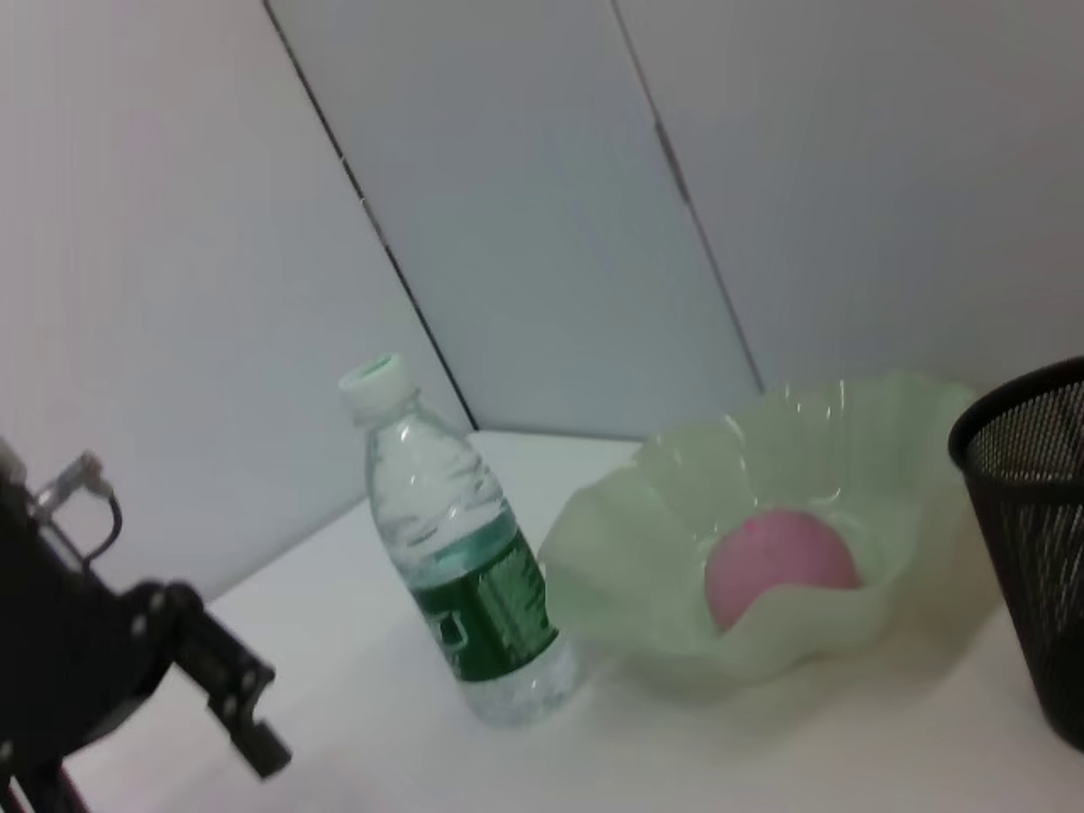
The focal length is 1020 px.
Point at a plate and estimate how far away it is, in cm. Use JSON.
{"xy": [610, 559], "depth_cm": 51.5}
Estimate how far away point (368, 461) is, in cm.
45.9
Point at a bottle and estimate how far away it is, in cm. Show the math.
Location: (458, 568)
Edge pixels: (367, 366), (541, 714)
Size in the image = √((541 − 367)² + (714 − 366)²) = 389 px
Real size ≈ 17.9 cm
Distance from the camera = focal length × real size ÷ size in the image = 1020 × 17.9 ÷ 389 = 46.9 cm
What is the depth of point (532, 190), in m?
0.683
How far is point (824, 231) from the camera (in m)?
0.509
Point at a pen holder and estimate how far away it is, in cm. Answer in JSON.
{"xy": [1034, 525], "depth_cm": 29.5}
